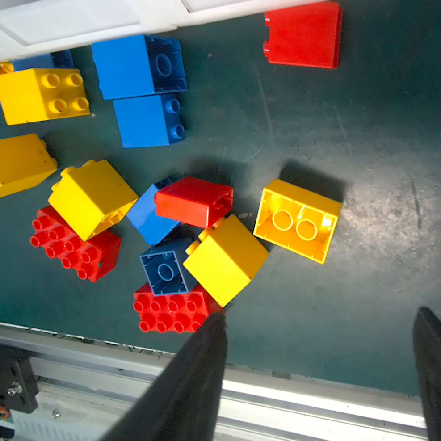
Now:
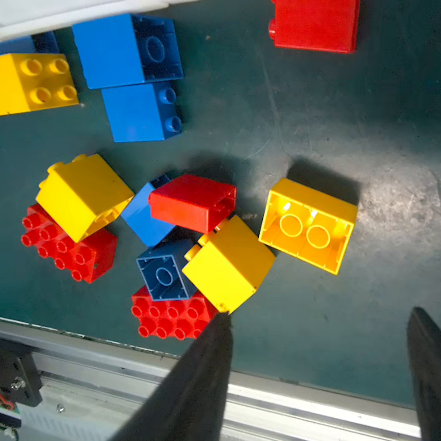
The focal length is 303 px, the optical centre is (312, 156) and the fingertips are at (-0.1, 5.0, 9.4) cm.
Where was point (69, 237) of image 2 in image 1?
[77, 236]
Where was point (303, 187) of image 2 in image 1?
[293, 186]
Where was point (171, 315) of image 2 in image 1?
[171, 309]
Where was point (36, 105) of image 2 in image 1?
[54, 114]
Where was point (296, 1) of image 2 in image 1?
[287, 25]
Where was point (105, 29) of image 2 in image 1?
[122, 48]
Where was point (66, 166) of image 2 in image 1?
[78, 170]
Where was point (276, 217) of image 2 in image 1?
[269, 213]
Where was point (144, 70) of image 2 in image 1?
[154, 83]
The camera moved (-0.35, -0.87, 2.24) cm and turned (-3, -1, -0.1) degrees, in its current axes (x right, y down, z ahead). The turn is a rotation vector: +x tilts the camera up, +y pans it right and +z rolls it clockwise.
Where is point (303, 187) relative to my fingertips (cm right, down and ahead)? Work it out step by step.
Match in image 1: (293, 186)
Lens distortion: small
Without the rotation = (293, 186) rotated by (3, 1, 0.1) degrees = (298, 170)
Parallax in y = 170 - 187 = -17 px
Pixels from centre = 170 - 156 = 14 px
Depth = (focal length × move down - pixels from centre × move ahead) / parallax = (303 × (-0.87) - 14 × 2.24) / (-17) = (-263.61 - 31.36) / (-17) = -294.97 / (-17) = 17.4 cm
Right of the camera ≈ -0.5 cm
Down from the camera ≈ 1.6 cm
From the fingertips = (right, down, depth) - fingertips = (-0.5, 1.6, 17.4) - (-0.1, 5.0, 9.4) = (-0.4, -3.4, 8.0) cm
Between the fingers? no
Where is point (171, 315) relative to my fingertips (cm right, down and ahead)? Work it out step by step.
Match in image 1: (171, 309)
Lens distortion: small
Without the rotation = (171, 309) rotated by (3, 1, 0.1) degrees = (180, 288)
Parallax in y = 288 - 315 = -27 px
Pixels from centre = 288 - 156 = 132 px
Depth = (focal length × move down - pixels from centre × move ahead) / parallax = (303 × (-0.87) - 132 × 2.24) / (-27) = (-263.61 - 295.68) / (-27) = -559.29 / (-27) = 20.7 cm
Right of the camera ≈ -9.7 cm
Down from the camera ≈ 10.2 cm
From the fingertips = (right, down, depth) - fingertips = (-9.7, 10.2, 20.7) - (-0.1, 5.0, 9.4) = (-9.6, 5.2, 11.3) cm
Between the fingers? no
